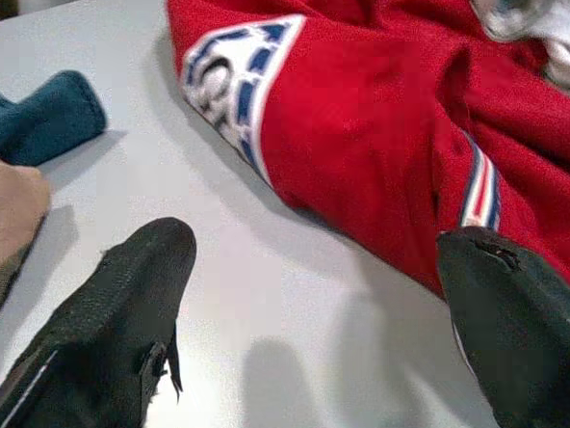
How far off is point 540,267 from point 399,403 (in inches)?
2.52

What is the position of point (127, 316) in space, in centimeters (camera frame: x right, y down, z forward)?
(-2.6, 1.7, 6.5)

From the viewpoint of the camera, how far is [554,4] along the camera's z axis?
226mm

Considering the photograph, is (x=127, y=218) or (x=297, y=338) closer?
(x=297, y=338)

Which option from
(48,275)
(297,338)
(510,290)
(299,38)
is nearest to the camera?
(510,290)

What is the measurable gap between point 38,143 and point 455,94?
0.720 feet

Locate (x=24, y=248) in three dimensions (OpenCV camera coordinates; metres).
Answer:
(-0.112, 0.015, 0.166)

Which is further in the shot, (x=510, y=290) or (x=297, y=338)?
(x=297, y=338)

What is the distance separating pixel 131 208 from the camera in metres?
0.190

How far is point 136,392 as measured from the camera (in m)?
0.069

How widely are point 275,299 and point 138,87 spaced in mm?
214

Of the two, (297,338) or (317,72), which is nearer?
(297,338)

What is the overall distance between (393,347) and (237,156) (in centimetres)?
12.6

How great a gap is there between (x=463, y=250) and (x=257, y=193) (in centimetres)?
11.4

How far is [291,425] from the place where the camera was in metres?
0.114

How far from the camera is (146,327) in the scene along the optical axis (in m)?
0.072

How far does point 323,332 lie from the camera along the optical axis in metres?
0.133

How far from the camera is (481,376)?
0.082m

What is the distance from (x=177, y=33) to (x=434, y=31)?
0.536ft

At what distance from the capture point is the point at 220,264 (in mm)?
159

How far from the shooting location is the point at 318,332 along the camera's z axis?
0.438ft

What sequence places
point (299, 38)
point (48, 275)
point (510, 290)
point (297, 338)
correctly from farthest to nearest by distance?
point (299, 38)
point (48, 275)
point (297, 338)
point (510, 290)

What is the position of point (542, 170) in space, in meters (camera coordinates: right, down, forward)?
(0.094, -0.016, 0.141)
